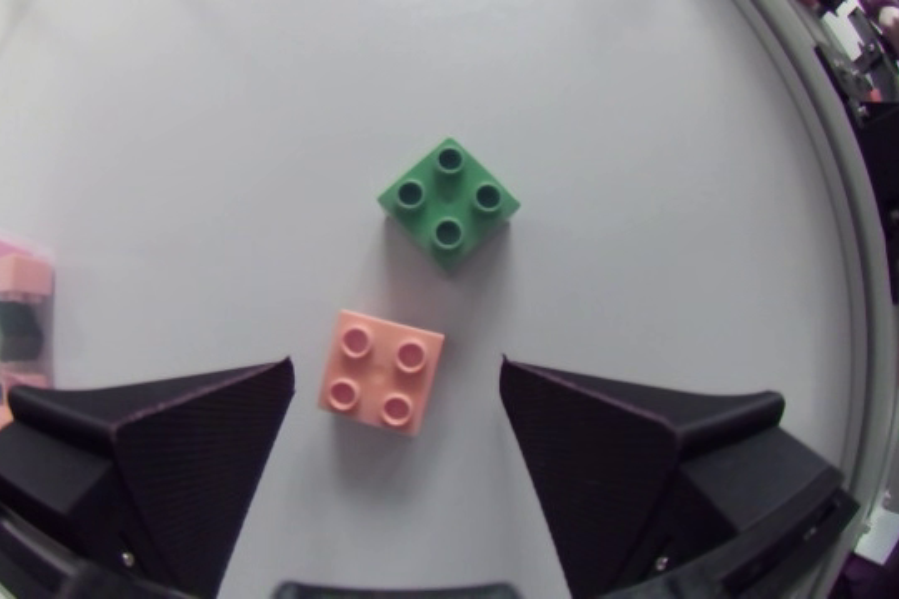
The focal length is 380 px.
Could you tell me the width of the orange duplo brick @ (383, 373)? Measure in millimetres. 30 millimetres.
